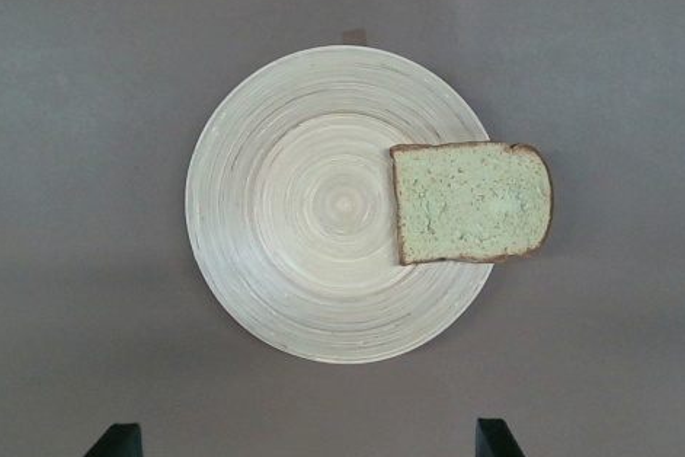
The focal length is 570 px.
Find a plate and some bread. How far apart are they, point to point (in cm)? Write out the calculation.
Plate: pixel (290, 197), depth ≈ 56.0 cm
Bread: pixel (474, 201), depth ≈ 51.0 cm
Gap across the image ≈ 17.2 cm
Depth gap = 56.0 − 51.0 = 5.0 cm
Straight-line distance = √(gap across the image² + depth gap²) = √(17.2² + 5.0²) = 17.9 cm
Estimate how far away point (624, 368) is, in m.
0.577
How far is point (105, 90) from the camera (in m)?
0.563
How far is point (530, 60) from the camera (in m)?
0.547
